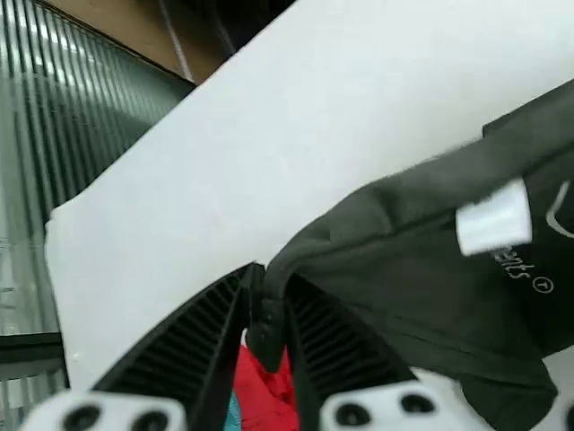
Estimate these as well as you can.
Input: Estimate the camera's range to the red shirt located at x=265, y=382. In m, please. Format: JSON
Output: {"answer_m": 0.382}
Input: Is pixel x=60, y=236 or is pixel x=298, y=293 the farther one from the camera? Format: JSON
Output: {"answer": "pixel x=60, y=236"}
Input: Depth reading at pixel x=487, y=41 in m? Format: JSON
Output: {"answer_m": 0.346}
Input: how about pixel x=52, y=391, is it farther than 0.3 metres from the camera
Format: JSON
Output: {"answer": true}
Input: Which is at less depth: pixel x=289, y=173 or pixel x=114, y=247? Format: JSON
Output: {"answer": "pixel x=289, y=173"}
